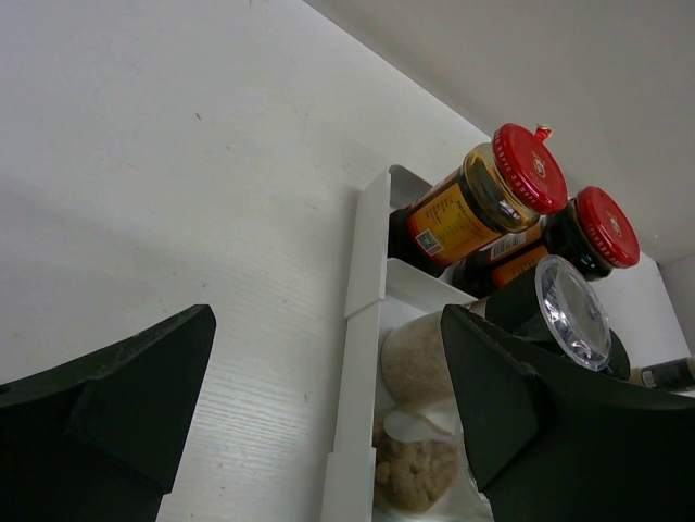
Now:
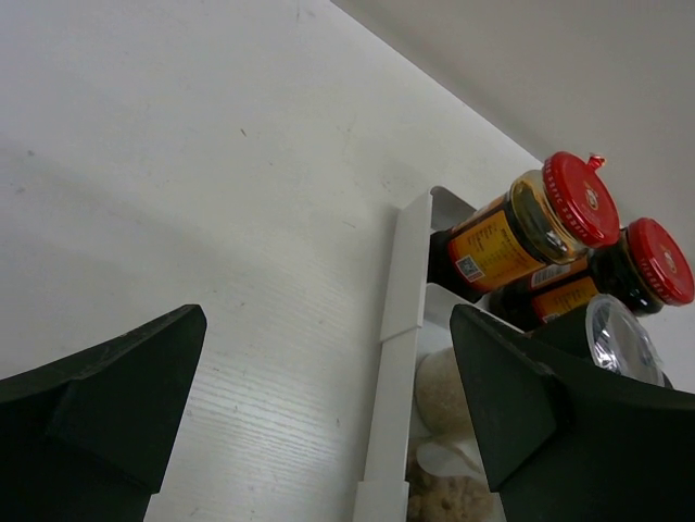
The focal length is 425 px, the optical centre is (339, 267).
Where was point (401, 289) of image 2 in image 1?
[363, 266]
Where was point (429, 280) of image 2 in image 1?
[389, 255]
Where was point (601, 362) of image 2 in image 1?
[551, 322]
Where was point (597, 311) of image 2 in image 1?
[546, 271]
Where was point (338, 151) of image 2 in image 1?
[296, 134]
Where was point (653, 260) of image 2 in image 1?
[600, 227]
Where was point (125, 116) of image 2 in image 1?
[72, 100]
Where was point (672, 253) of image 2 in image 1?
[618, 219]
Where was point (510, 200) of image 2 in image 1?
[464, 173]
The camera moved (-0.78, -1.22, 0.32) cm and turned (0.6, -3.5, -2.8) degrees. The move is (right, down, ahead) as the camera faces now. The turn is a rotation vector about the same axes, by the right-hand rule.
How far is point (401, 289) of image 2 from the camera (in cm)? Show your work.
Match in image 1: (363, 266)
Lens distortion: small
With the camera's turn undone = (363, 266) rotated by (-0.6, 3.5, 2.8) degrees = (389, 272)
Shift in y = 272 − 289 = -17 px
Pixels from centre = 272 − 267 = 5 px
Depth = (focal length × move down − pixels from centre × move ahead) ÷ shift = (425 × (-1.22) − 5 × 0.32) ÷ (-17) = (-518.5 − 1.6) ÷ (-17) = -520.1 ÷ (-17) = 30.6 cm
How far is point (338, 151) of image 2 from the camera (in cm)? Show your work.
Match in image 1: (296, 134)
Lens distortion: small
With the camera's turn undone = (296, 134) rotated by (-0.6, 3.5, 2.8) degrees = (329, 138)
Shift in y = 138 − 151 = -13 px
Pixels from centre = 138 − 267 = -129 px
Depth = (focal length × move down − pixels from centre × move ahead) ÷ shift = (425 × (-1.22) − (-129) × 0.32) ÷ (-13) = (-518.5 − (-41.28)) ÷ (-13) = -477.22 ÷ (-13) = 36.7 cm
